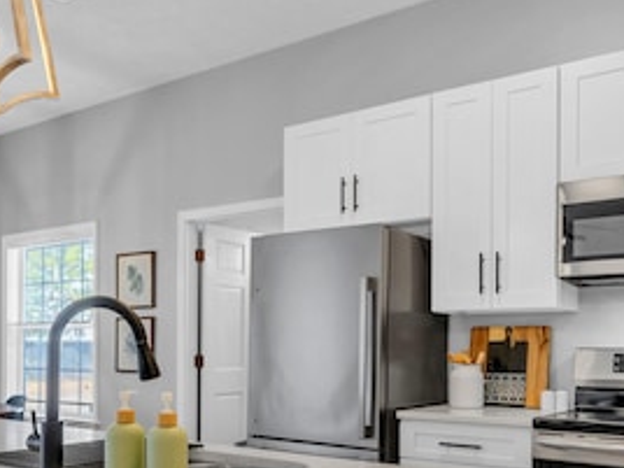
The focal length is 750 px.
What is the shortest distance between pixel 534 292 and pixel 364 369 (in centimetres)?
83

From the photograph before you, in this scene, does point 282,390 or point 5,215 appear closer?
point 282,390

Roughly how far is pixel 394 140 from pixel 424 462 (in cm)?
157

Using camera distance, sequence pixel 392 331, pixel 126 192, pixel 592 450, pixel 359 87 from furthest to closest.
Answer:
pixel 126 192
pixel 359 87
pixel 392 331
pixel 592 450

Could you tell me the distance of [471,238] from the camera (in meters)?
3.52

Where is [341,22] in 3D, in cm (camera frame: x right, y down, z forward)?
(17, -117, 456)

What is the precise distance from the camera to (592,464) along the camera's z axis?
2.71m

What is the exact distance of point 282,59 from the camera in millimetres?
4892

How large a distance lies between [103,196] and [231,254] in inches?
45.7

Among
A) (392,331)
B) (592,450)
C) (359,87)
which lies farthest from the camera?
(359,87)

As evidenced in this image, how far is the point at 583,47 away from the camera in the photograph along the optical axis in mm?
3716

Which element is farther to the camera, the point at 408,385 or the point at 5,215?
the point at 5,215

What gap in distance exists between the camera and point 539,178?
3.36 metres

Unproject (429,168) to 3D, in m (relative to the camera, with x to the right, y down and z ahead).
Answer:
(0.56, -0.29, 3.68)

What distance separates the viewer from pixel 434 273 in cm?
363

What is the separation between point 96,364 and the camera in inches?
226

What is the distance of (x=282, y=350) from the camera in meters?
3.76

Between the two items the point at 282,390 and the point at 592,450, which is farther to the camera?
the point at 282,390

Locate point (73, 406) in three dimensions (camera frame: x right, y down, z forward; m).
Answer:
(-1.92, 1.40, 5.96)

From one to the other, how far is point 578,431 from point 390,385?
2.95 feet

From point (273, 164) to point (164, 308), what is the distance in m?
1.30

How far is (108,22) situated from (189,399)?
2339 millimetres

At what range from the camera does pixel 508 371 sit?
144 inches
